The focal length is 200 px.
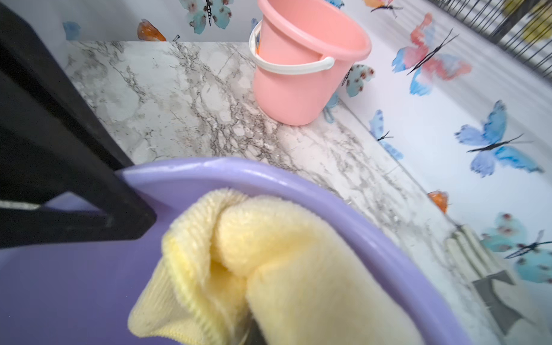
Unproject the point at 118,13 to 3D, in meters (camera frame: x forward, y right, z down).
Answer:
(0.446, -0.346, -0.327)

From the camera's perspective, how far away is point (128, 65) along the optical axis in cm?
39.4

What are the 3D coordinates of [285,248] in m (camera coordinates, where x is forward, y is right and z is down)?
(0.067, 0.003, 0.024)

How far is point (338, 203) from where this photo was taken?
0.077 m

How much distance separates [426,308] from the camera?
2.56 inches

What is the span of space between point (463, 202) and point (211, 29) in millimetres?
765

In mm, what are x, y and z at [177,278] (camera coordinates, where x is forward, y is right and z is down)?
(65, -32, 32)

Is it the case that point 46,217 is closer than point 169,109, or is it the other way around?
point 46,217

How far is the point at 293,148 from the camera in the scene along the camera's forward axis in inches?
16.27

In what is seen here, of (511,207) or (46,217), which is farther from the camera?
(511,207)

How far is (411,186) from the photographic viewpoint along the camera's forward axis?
47.4cm

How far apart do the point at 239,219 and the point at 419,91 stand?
0.556m

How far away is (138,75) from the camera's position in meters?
0.389

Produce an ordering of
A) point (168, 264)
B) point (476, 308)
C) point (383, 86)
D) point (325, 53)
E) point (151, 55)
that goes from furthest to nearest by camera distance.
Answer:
point (383, 86) → point (151, 55) → point (476, 308) → point (325, 53) → point (168, 264)

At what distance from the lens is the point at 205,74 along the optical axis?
0.450 m

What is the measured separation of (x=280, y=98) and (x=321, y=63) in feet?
0.357

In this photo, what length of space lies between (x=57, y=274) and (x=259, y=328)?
96mm

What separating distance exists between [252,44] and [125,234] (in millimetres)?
379

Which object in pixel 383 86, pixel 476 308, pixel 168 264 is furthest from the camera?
pixel 383 86

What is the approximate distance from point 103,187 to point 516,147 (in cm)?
59.5

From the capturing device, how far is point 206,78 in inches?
17.59

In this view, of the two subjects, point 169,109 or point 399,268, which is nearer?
point 399,268

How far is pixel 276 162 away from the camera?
378mm
